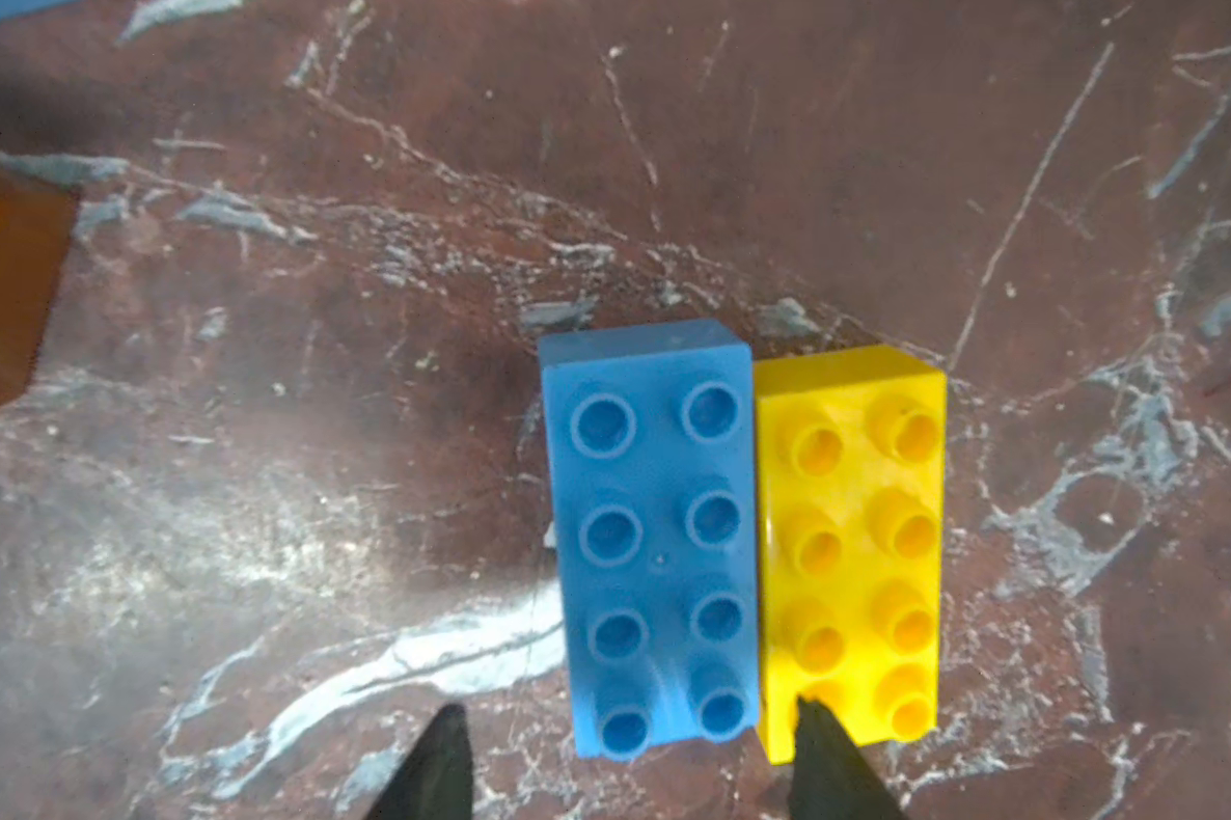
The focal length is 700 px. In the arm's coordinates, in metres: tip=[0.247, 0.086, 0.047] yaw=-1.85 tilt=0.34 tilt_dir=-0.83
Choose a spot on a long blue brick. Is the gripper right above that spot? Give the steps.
Long blue brick: at (659, 537)
Going straight down, the gripper lands at: (617, 665)
Error right in the image: about 0.007 m
Error up in the image: about 0.019 m
Image right, in the arm's axes = (cos(yaw), sin(yaw)) = (cos(-1.85), sin(-1.85)) = (-0.276, -0.961)
Image up, in the arm's axes = (-sin(yaw), cos(yaw)) = (0.961, -0.276)
Move = error right * image right + error up * image up = 0.007 * (-0.276, -0.961) + 0.019 * (0.961, -0.276) = (0.016, -0.012) m
Target = tip + move = (0.247, 0.086) + (0.016, -0.012) = (0.263, 0.074) m
Distance to move = sqrt(0.016^2 + (-0.012)^2) = 0.02000 m
Lined up (within 0.02 m)? 0.02000 >= 0.02, so no
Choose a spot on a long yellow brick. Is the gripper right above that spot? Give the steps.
Long yellow brick: at (851, 549)
Going straight down, the gripper lands at: (617, 665)
Error right in the image: about 0.041 m
Error up in the image: about 0.014 m
Image right, in the arm's axes = (cos(yaw), sin(yaw)) = (cos(-1.85), sin(-1.85)) = (-0.276, -0.961)
Image up, in the arm's axes = (-sin(yaw), cos(yaw)) = (0.961, -0.276)
Move = error right * image right + error up * image up = 0.041 * (-0.276, -0.961) + 0.014 * (0.961, -0.276) = (0.002, -0.043) m
Target = tip + move = (0.247, 0.086) + (0.002, -0.043) = (0.249, 0.043) m
Distance to move = sqrt(0.002^2 + (-0.043)^2) = 0.043 m
Lined up (within 0.02 m)? 0.043 >= 0.02, so no
